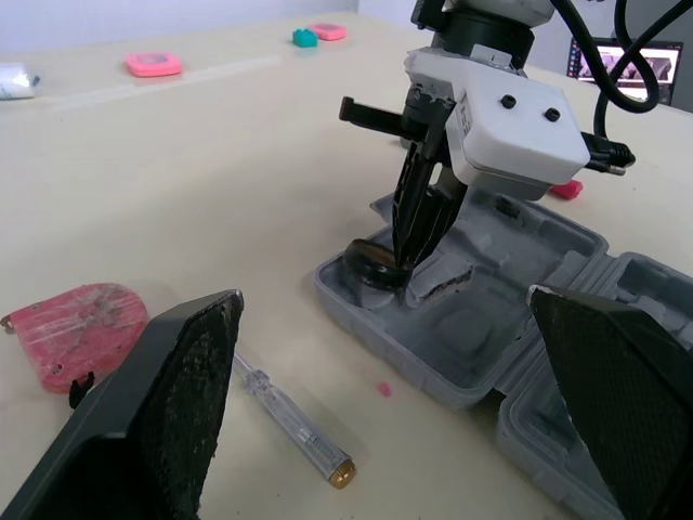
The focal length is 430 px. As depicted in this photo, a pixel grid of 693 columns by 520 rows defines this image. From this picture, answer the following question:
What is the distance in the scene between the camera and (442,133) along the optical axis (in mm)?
200

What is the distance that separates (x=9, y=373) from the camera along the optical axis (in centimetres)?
20.2

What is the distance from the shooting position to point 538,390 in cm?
20.5

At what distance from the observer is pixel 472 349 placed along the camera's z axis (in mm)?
233

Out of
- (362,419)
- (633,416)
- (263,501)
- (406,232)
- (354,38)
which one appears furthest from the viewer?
(354,38)

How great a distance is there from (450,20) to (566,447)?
0.669ft

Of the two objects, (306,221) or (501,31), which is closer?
(501,31)

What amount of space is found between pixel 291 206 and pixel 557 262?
19.7cm

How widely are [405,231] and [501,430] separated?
0.362ft

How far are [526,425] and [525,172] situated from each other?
0.110 metres

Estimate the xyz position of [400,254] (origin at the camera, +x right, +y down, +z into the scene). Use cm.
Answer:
(2.8, -0.5, 24.5)

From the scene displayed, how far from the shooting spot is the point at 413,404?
0.700 ft

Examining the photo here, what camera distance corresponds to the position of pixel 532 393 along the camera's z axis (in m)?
0.202

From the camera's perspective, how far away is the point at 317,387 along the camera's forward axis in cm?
21.5

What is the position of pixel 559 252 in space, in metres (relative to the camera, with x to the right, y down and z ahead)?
(0.151, -0.007, 0.310)

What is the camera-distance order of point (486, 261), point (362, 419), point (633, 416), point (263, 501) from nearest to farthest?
1. point (633, 416)
2. point (263, 501)
3. point (362, 419)
4. point (486, 261)

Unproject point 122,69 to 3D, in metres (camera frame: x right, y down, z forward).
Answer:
(-0.281, -0.236, 0.520)

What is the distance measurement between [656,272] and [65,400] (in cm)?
35.4

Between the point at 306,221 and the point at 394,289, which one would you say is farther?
the point at 306,221

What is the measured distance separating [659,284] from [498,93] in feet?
0.706

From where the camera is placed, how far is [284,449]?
190 mm

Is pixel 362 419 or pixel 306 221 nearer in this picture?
pixel 362 419

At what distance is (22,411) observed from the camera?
0.189 meters
